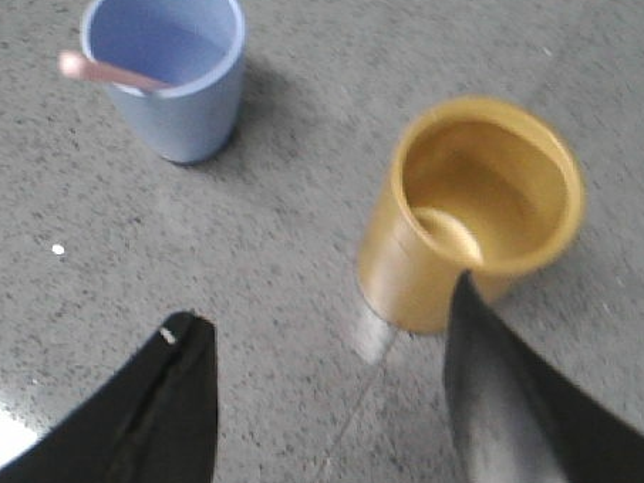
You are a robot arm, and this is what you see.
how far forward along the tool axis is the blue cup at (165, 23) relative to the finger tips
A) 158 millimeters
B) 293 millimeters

B

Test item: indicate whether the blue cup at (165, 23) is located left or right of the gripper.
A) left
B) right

A

